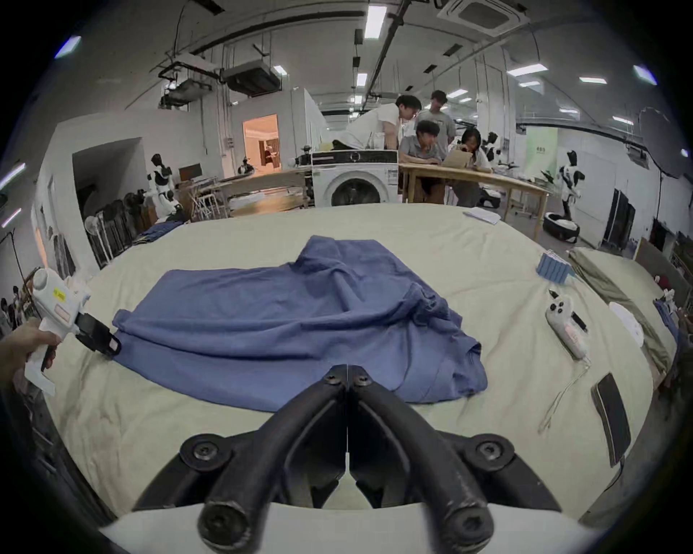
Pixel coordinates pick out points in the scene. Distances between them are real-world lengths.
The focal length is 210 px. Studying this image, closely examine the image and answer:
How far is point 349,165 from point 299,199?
0.750m

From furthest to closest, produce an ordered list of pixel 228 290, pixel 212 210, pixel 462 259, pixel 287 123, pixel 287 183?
1. pixel 287 123
2. pixel 212 210
3. pixel 287 183
4. pixel 462 259
5. pixel 228 290

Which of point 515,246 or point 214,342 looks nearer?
point 214,342

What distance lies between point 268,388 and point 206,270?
36.0 cm

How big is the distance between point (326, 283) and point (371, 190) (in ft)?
3.935

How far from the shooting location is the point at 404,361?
0.224 meters

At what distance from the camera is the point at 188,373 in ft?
0.677

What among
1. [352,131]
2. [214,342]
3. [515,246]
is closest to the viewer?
[214,342]

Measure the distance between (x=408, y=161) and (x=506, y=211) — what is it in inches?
56.85

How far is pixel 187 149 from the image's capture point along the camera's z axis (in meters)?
3.633

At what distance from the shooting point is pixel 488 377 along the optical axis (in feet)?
0.644

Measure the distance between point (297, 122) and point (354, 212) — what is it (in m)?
5.826

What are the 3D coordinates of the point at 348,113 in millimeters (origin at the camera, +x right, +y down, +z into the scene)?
(89, -6217, 6183)

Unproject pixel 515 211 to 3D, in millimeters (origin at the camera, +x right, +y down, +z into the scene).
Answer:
(3546, -1387, 3211)

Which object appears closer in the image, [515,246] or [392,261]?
[392,261]

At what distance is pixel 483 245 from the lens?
0.504 meters

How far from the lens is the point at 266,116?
14.545ft

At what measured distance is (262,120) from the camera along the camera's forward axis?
4562 millimetres

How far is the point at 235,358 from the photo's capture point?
236mm

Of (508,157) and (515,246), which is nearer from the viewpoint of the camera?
(515,246)

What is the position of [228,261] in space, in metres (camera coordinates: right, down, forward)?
(-0.303, -0.040, 0.473)

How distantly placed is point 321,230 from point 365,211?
0.277 meters

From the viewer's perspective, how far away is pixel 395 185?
1.295 meters
